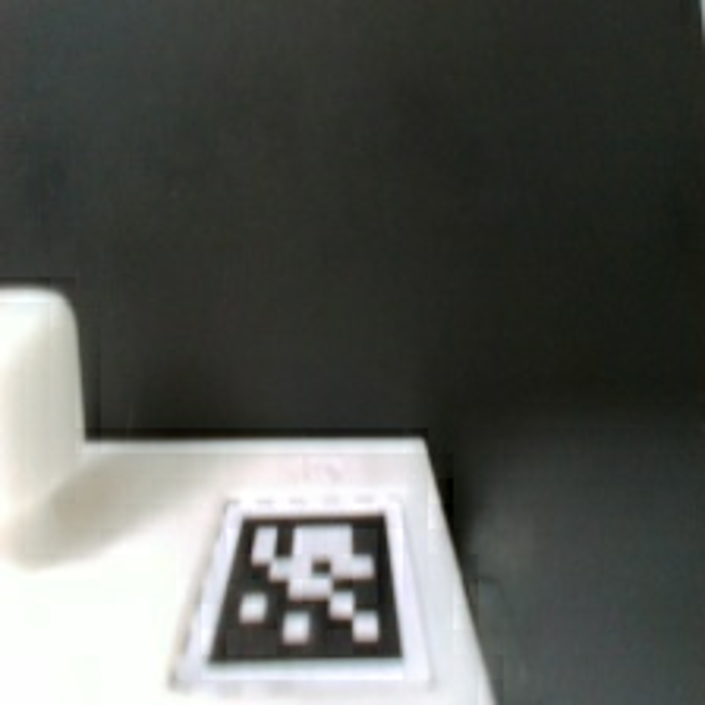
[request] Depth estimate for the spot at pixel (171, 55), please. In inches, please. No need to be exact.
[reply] about 3 in
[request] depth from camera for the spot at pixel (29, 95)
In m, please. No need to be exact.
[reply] about 0.08 m
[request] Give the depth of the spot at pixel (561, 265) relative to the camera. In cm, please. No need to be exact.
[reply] about 8 cm
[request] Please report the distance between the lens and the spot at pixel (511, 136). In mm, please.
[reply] about 79 mm
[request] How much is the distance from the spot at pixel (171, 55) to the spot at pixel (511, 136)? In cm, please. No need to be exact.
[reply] about 5 cm
